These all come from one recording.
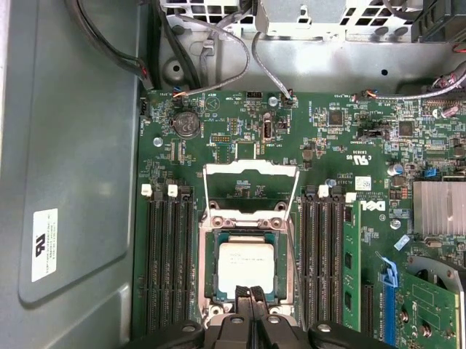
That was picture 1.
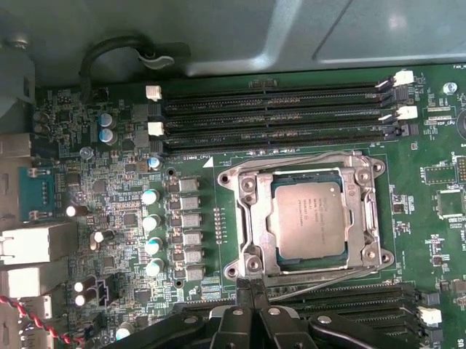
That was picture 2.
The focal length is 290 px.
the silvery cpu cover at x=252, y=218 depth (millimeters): 167
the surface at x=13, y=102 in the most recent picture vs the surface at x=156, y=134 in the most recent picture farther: surface at x=156, y=134 in the most recent picture
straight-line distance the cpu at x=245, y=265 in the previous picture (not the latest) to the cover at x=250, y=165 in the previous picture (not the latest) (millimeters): 87
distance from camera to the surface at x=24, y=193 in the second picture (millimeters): 159
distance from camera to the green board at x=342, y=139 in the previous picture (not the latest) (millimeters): 236
